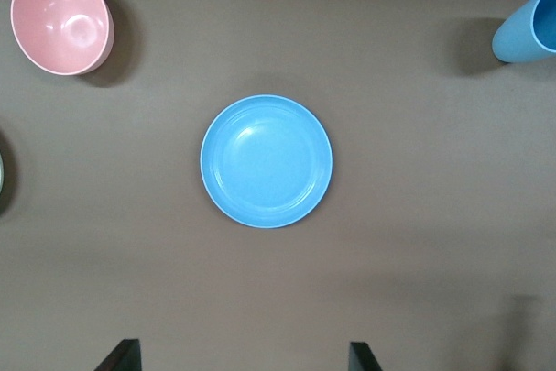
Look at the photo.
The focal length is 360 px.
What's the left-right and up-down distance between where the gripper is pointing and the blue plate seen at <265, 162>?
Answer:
right by 5 millimeters; up by 105 millimeters
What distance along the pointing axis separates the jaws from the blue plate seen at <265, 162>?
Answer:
402 millimeters
